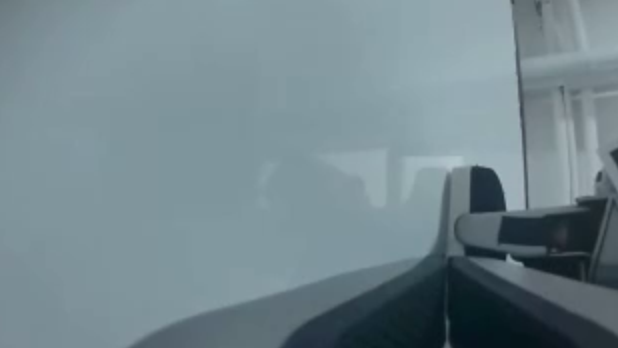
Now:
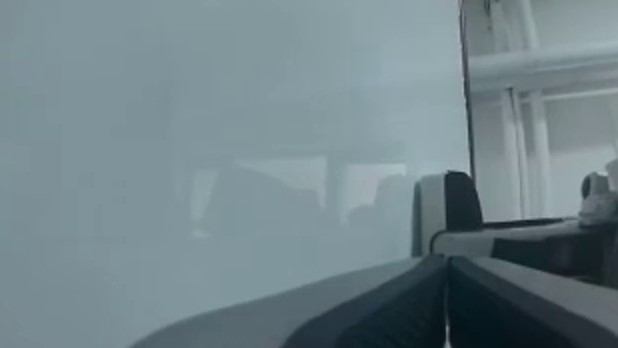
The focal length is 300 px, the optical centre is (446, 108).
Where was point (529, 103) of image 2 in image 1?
[579, 100]
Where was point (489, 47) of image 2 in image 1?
[541, 47]
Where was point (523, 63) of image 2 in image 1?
[574, 62]
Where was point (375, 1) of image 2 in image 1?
[471, 80]
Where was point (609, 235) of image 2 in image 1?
[599, 211]
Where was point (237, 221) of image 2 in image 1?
[440, 201]
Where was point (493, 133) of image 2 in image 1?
[544, 129]
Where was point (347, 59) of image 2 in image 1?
[464, 122]
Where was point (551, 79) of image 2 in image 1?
[600, 78]
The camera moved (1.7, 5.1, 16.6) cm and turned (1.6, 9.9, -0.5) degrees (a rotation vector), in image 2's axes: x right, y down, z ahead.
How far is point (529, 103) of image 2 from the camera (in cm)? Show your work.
In image 1: (579, 100)
Lens distortion: small
Without the rotation = (579, 100) rotated by (-1.6, -9.9, 0.5) degrees = (521, 109)
Parallax in x = 521 − 529 = -8 px, too small to triangulate
Depth ≈ 209.5 cm
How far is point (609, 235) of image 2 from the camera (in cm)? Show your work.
In image 1: (599, 211)
Lens distortion: too large to triangulate
Depth ≈ 16.1 cm
